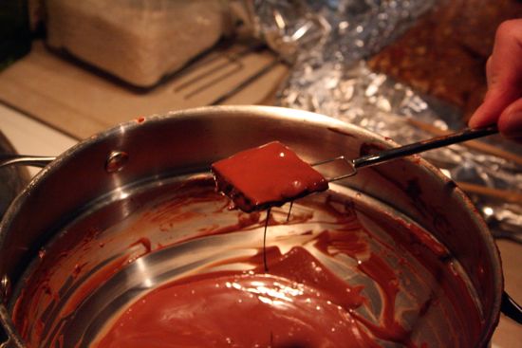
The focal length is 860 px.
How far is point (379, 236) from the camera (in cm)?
49.5
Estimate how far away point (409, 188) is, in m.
0.467
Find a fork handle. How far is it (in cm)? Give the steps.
Position in the image: (423, 146)
Edges: (353, 163), (497, 129)
Size in the image = sqrt((497 - 353)**2 + (163 - 129)**2) = 148 px
True size ~ 7.4 cm
Depth = focal length * true size / size in the image = 860 * 7.4 / 148 = 43.0 cm
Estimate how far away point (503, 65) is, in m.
0.440
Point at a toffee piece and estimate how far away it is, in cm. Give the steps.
Position in the image: (266, 177)
Edges: (214, 176), (324, 177)
Size in the image = sqrt((324 - 214)**2 + (177 - 176)**2) = 110 px
True size ~ 5.4 cm
Depth = focal length * true size / size in the image = 860 * 5.4 / 110 = 42.2 cm
